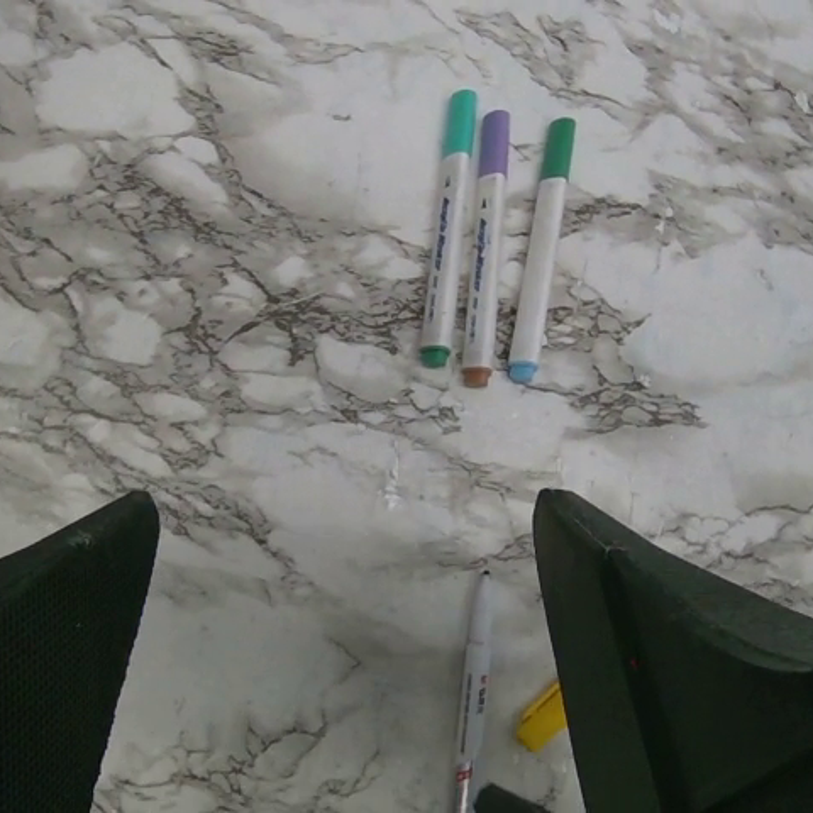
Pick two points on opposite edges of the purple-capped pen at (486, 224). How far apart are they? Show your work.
Actual span ≈ 12.3 cm
Opposite edges: (477, 387), (494, 110)
Span in the image = √((494 − 477)² + (387 − 110)²) = 278 px
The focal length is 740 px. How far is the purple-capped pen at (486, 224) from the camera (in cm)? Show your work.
Depth = focal length × actual span ÷ span in the image = 740 × 12.3 ÷ 278 = 32.7 cm
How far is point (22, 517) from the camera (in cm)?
26.4
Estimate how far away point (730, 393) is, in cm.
34.8
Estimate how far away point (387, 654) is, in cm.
29.2
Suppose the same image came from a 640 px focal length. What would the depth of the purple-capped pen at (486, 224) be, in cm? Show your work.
Depth = focal length × actual span ÷ span in the image = 640 × 12.3 ÷ 278 = 28.3 cm
